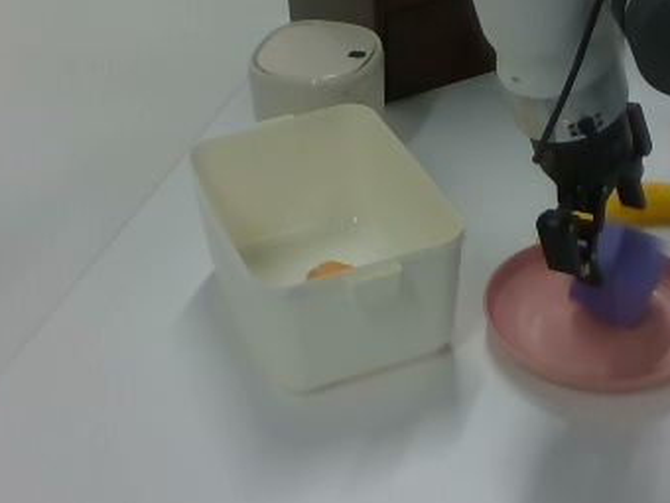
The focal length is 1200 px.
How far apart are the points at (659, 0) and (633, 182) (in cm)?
29.9
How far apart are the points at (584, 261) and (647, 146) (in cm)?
11.7
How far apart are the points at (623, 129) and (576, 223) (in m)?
0.097
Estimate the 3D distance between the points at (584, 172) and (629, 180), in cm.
12.1
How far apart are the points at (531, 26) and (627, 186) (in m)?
0.269
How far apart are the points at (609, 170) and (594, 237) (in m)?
0.068
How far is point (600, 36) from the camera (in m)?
0.822
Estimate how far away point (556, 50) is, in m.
0.805
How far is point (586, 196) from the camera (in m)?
0.928
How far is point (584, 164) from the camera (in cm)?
89.2
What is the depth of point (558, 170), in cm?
90.6
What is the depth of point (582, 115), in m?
0.848
